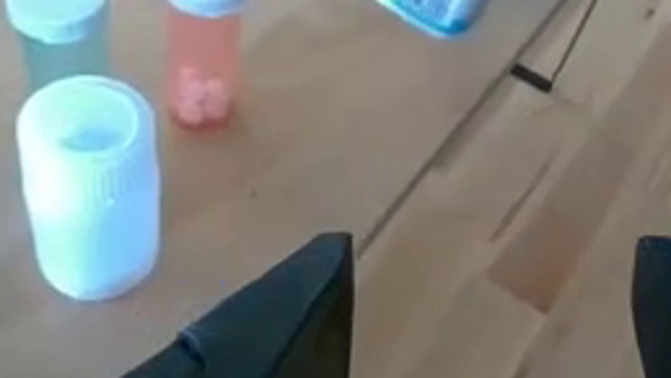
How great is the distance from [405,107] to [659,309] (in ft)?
0.72

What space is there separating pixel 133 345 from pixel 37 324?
26 mm

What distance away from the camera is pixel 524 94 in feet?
1.75

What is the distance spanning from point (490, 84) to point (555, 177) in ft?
0.62

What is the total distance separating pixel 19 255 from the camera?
0.832ft

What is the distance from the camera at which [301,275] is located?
9.3 centimetres

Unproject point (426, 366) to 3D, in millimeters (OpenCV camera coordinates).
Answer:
(45, 86, 412)

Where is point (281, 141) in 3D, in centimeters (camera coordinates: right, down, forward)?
(-1.8, -1.7, 29.1)

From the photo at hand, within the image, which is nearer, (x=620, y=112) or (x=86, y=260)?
(x=86, y=260)

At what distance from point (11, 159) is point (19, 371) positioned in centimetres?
7.1

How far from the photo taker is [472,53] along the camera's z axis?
33.1cm

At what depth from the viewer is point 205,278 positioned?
257 mm

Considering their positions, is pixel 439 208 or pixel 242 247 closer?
pixel 242 247

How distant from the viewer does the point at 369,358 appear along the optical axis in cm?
41.0

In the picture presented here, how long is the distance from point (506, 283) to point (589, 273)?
5.1 centimetres

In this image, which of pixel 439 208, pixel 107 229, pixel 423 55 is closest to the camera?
pixel 107 229

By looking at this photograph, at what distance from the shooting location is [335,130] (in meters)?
0.30

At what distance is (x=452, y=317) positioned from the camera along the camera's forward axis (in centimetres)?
43.0

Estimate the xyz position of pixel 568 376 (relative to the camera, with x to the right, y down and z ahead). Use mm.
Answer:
(118, 94, 417)

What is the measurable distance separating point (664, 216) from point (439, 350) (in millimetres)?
173

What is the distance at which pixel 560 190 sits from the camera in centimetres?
48.9

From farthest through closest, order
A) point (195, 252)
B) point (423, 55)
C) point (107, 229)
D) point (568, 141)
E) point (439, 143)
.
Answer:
point (568, 141), point (423, 55), point (439, 143), point (195, 252), point (107, 229)

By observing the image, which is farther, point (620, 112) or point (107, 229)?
point (620, 112)
